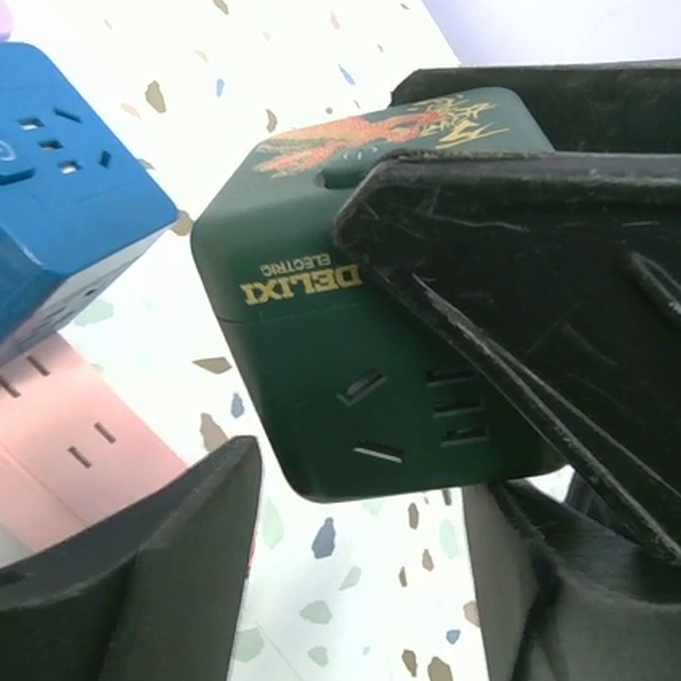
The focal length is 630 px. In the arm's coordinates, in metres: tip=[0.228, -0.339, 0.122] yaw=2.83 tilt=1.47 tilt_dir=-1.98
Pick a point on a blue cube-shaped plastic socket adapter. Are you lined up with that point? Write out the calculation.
Blue cube-shaped plastic socket adapter: at (10, 204)
Where the gripper would land if lowered vertically: (144, 549)
Gap right in the image ≈ -0.083 m
Gap up in the image ≈ 0.040 m
Image right, in the arm's axes = (cos(yaw), sin(yaw)) = (cos(2.83), sin(2.83)) = (-0.952, 0.307)
Image up, in the arm's axes = (-sin(yaw), cos(yaw)) = (-0.307, -0.952)
Move = gap right × image right + gap up × image up = -0.083 × (-0.952, 0.307) + 0.040 × (-0.307, -0.952) = (0.067, -0.064) m
Goal = tip + move = (0.228, -0.339) + (0.067, -0.064) = (0.295, -0.403) m
Length of the move = √(0.067² + (-0.064)²) = 0.093 m
Lined up (within 0.02 m)? 0.093 ≥ 0.02, so no
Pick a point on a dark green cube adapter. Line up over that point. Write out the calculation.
Dark green cube adapter: at (371, 407)
Where the gripper would land if lowered vertically: (144, 549)
Gap right in the image ≈ -0.030 m (as if seen from straight overhead; perspective puts the point's pixel right of the landing spot)
Gap up in the image ≈ -0.014 m (as if seen from straight overhead; perspective puts the point's pixel above the landing spot)
Image right, in the arm's axes = (cos(yaw), sin(yaw)) = (cos(2.83), sin(2.83)) = (-0.952, 0.307)
Image up, in the arm's axes = (-sin(yaw), cos(yaw)) = (-0.307, -0.952)
Move = gap right × image right + gap up × image up = -0.030 × (-0.952, 0.307) + (-0.014) × (-0.307, -0.952) = (0.033, 0.004) m
Goal = tip + move = (0.228, -0.339) + (0.033, 0.004) = (0.261, -0.335) m
Length of the move = √(0.033² + 0.004²) = 0.033 m
Lined up to begin with (within 0.02 m)? 0.033 ≥ 0.02, so no
